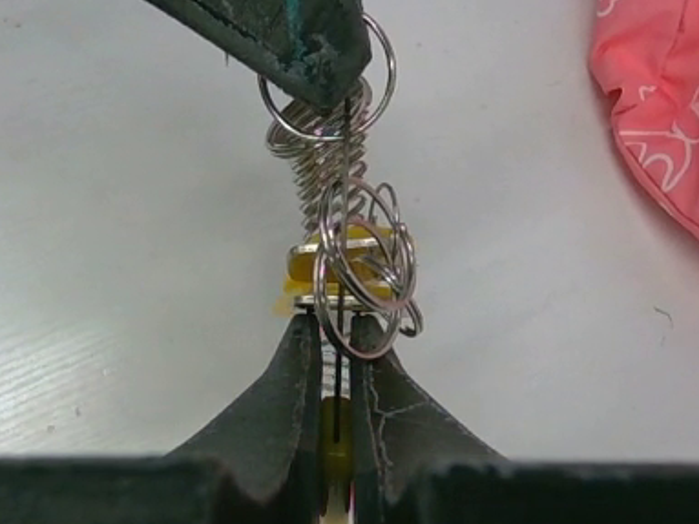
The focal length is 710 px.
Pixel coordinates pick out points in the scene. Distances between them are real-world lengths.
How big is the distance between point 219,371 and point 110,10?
0.557 feet

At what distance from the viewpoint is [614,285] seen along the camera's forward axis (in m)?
0.32

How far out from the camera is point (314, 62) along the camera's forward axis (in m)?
0.11

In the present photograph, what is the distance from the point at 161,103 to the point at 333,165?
18.4 cm

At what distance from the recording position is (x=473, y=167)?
322mm

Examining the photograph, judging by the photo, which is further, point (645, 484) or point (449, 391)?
point (449, 391)

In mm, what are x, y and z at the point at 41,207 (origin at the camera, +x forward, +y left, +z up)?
(275, 120, 21)

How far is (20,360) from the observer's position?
253mm

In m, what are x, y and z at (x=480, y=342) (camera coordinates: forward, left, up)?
(0.292, -0.054, -0.033)

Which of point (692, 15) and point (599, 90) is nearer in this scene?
point (692, 15)

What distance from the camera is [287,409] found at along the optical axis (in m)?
0.09

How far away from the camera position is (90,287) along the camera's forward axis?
0.27m

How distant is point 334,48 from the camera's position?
4.23 inches

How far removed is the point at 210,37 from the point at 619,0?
29.4cm

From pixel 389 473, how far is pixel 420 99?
27.7 centimetres

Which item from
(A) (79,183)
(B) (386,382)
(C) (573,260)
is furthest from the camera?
(C) (573,260)

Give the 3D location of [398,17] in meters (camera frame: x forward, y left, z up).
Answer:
(0.346, -0.024, 0.120)

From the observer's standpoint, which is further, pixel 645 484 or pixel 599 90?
pixel 599 90

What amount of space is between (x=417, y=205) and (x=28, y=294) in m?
0.16

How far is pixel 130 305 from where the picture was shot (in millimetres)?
268

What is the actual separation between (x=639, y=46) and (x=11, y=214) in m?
0.29

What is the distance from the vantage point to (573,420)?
288mm

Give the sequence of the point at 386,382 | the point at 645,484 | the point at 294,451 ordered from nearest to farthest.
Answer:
the point at 645,484, the point at 294,451, the point at 386,382
